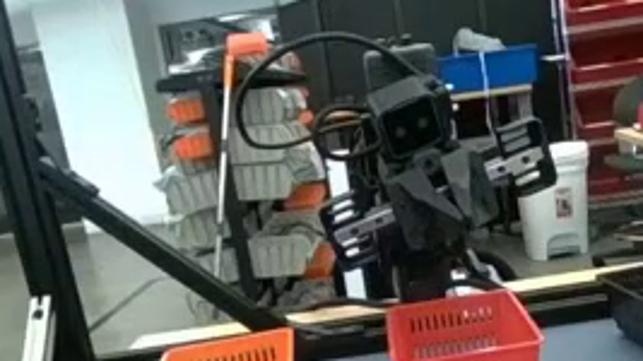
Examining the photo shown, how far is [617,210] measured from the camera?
3726 mm

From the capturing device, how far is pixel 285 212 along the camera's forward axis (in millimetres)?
3084

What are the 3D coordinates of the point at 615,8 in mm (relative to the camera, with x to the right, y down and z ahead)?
(1575, -916, 4175)

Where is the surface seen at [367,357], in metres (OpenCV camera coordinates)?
(0.044, 0.170, 0.734)

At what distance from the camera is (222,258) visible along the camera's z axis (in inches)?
112.09

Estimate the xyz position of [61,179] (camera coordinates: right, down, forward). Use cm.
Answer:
(-24.5, 0.1, 77.4)

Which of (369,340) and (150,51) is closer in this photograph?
(369,340)

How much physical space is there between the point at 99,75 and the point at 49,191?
414.7 centimetres

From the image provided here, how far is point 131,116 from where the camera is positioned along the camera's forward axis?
15.624ft

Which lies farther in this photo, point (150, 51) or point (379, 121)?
point (150, 51)

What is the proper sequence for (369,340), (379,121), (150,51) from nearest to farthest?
(379,121), (369,340), (150,51)

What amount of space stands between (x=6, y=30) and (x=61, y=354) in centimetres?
30.9

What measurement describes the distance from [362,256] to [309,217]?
98.87 inches

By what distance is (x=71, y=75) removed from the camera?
4770mm

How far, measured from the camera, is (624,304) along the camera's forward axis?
0.671 m

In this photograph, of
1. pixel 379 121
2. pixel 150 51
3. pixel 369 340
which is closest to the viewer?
pixel 379 121

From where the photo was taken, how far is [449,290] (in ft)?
2.460

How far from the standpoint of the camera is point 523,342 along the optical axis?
587 mm

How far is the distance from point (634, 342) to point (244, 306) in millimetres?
374

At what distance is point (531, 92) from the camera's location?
4233mm

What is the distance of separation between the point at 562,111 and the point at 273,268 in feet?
6.761

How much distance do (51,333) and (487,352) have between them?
1.425ft
